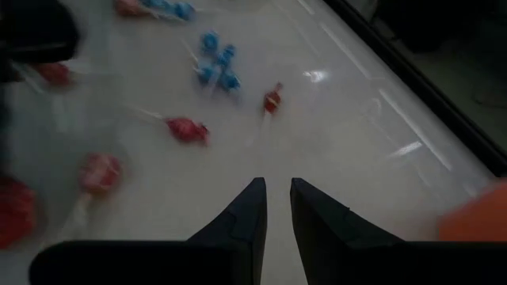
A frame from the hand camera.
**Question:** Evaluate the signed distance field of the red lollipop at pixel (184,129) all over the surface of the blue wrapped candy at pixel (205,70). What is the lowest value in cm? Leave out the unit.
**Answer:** 6.2

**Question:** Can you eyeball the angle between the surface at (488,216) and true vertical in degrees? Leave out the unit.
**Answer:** 4

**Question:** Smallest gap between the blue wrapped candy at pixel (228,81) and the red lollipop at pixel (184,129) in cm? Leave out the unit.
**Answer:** 5.8

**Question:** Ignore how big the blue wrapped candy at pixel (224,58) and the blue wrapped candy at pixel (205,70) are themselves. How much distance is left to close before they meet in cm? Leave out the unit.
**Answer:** 1.0

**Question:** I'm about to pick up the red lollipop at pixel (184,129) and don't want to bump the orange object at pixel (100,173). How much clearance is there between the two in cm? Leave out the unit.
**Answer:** 5.3

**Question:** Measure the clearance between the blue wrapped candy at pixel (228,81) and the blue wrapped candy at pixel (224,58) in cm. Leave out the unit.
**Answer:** 1.7

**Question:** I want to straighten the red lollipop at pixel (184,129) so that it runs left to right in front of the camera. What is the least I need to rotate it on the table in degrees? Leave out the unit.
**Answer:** 3

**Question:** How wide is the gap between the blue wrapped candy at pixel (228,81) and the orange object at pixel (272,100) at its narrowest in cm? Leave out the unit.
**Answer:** 2.9

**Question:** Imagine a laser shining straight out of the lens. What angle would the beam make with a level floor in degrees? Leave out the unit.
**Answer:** 55

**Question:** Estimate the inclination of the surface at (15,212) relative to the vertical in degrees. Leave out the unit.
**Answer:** 62

